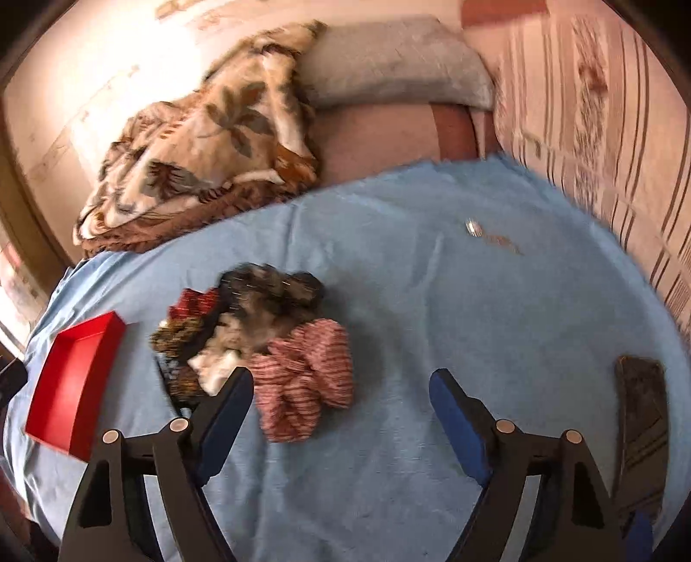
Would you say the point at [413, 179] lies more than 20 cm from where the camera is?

Yes

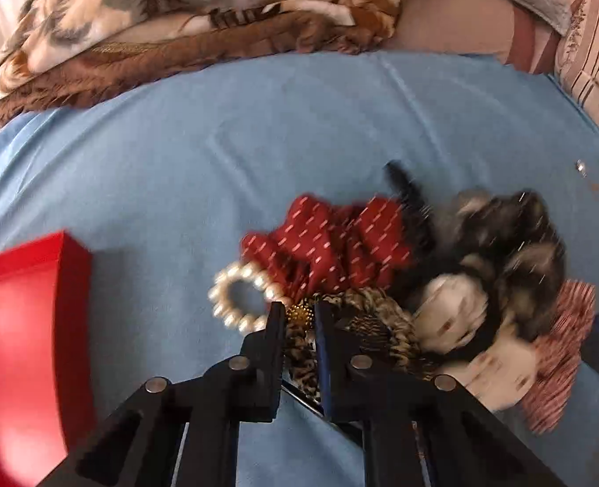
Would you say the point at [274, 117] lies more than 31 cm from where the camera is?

No

